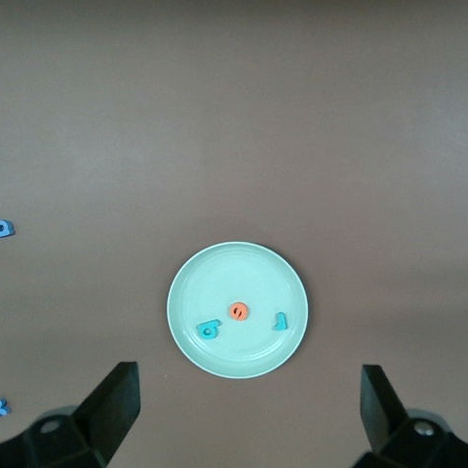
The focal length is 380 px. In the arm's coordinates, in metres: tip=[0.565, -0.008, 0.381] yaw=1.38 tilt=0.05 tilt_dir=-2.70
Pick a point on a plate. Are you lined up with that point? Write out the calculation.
Plate: at (238, 302)
Spot straight below the gripper: (276, 259)
Gap right in the picture: about -0.056 m
Gap up in the picture: about -0.065 m
Picture right, in the arm's axes = (cos(yaw), sin(yaw)) = (cos(1.38), sin(1.38)) = (0.190, 0.982)
Picture up, in the arm's axes = (-sin(yaw), cos(yaw)) = (-0.982, 0.190)
Move = gap right * picture right + gap up * picture up = -0.056 * (0.190, 0.982) + (-0.065) * (-0.982, 0.190) = (0.053, -0.067) m
New position = tip + move = (0.565, -0.008) + (0.053, -0.067) = (0.618, -0.075) m
Distance to move = sqrt(0.053^2 + (-0.067)^2) = 0.085 m
Lined up (within 0.02 m)? 0.085 >= 0.02, so no
